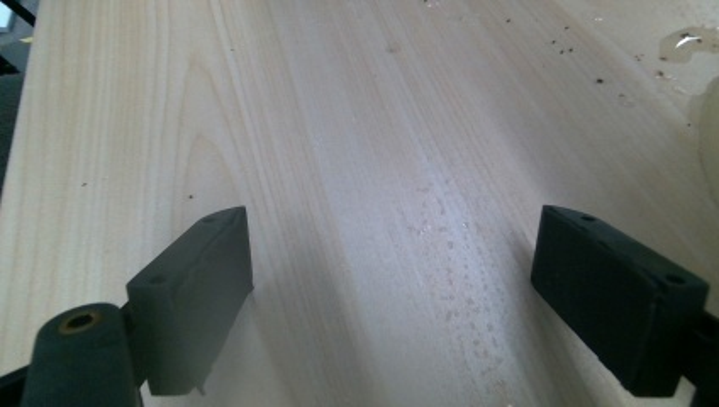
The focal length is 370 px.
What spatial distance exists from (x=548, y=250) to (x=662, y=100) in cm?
8.8

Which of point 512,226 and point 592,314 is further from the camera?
point 512,226

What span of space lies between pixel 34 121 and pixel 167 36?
2.46 inches

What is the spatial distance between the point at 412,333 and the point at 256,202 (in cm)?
6.3

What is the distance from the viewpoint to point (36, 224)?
0.122m

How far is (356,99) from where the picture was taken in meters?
0.137

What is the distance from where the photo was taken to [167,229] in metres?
0.118

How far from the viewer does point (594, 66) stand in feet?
0.447

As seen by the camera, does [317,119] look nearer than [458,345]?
No

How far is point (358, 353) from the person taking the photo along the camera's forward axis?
0.097 m

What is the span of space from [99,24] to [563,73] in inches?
7.98

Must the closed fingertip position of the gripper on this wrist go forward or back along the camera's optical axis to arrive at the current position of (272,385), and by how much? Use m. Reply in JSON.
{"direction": "back", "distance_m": 0.018}

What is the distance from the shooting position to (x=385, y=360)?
0.313 feet

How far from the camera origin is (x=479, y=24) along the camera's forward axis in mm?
151

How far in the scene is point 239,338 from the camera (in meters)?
0.101

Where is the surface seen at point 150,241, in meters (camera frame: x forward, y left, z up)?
(0.116, 0.066, -0.012)

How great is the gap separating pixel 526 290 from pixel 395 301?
0.118ft

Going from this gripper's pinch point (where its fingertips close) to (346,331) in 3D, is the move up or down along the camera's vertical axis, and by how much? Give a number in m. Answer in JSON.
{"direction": "down", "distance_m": 0.028}

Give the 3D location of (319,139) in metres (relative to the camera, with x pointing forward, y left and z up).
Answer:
(0.130, 0.014, 0.022)

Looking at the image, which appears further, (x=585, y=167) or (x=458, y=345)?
(x=585, y=167)

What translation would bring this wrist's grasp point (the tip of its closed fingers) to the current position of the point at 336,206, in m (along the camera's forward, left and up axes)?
(0.005, 0.016, 0.006)

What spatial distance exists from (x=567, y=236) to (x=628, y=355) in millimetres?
24

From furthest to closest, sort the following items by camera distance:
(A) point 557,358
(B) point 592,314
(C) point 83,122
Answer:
(C) point 83,122 > (A) point 557,358 > (B) point 592,314

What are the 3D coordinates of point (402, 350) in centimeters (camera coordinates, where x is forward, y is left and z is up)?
(9.6, -1.1, -3.9)

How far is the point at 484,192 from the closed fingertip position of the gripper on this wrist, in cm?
3.2

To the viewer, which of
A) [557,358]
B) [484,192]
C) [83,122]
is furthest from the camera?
[83,122]

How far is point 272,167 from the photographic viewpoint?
12.6 cm
